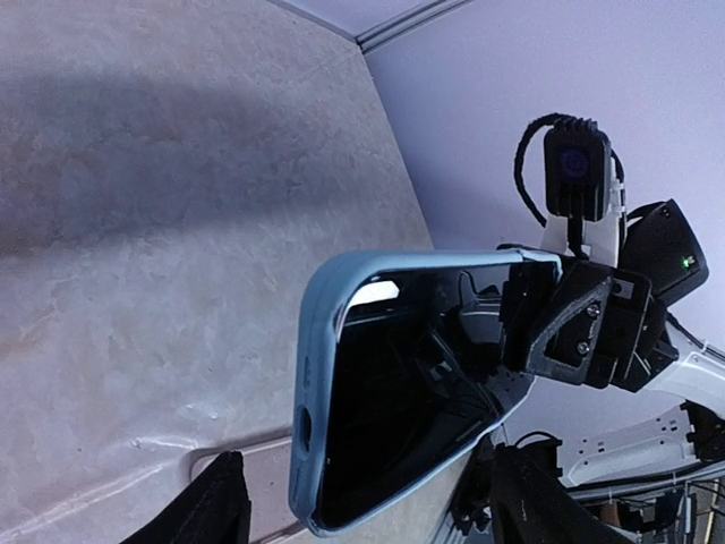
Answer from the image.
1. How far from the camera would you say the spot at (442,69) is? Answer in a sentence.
The photo places the spot at (442,69) at a depth of 25.8 in.
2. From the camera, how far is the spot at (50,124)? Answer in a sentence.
From the viewpoint of this photo, the spot at (50,124) is 7.2 in away.
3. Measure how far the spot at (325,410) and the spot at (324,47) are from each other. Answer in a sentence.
The straight-line distance between the spot at (325,410) and the spot at (324,47) is 22.6 in.
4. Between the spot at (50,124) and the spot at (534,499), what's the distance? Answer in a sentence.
The segment joining the spot at (50,124) and the spot at (534,499) has a length of 11.6 in.
